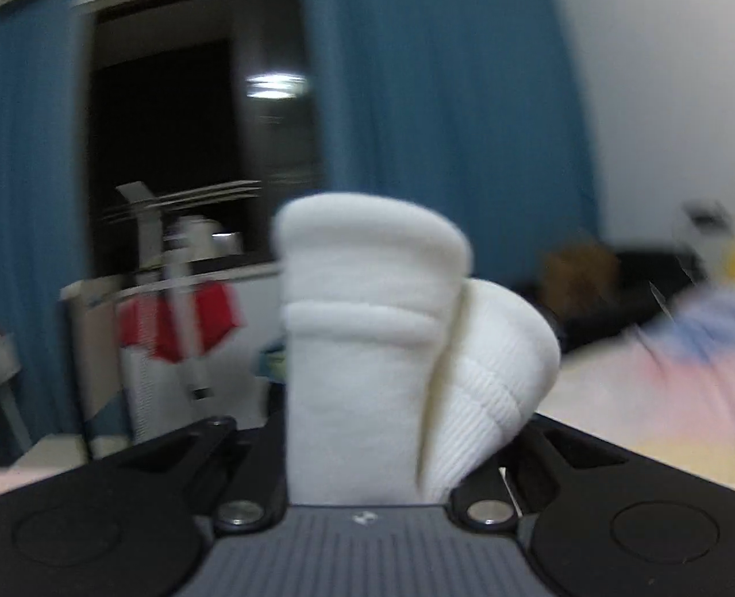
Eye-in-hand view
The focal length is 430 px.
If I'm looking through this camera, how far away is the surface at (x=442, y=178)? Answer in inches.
Estimated at 68.9 in.

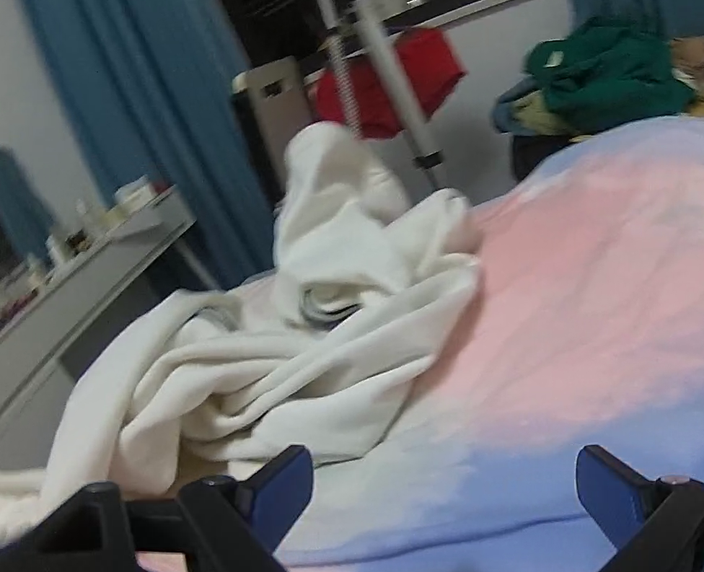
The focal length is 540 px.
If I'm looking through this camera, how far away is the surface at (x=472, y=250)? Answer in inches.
Estimated at 20.3 in.

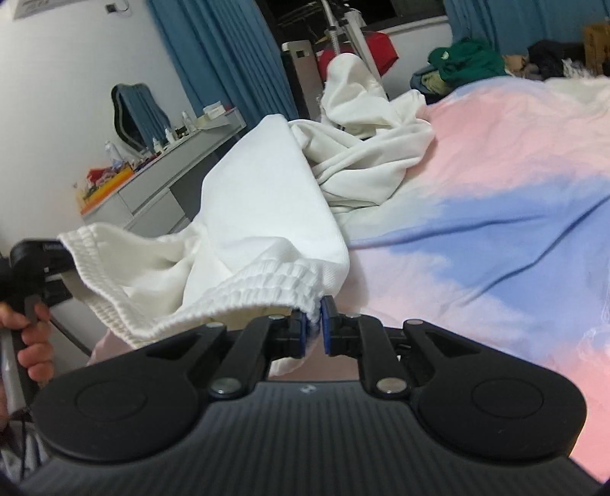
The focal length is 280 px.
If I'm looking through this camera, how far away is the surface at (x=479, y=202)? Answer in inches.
Estimated at 10.6 in.

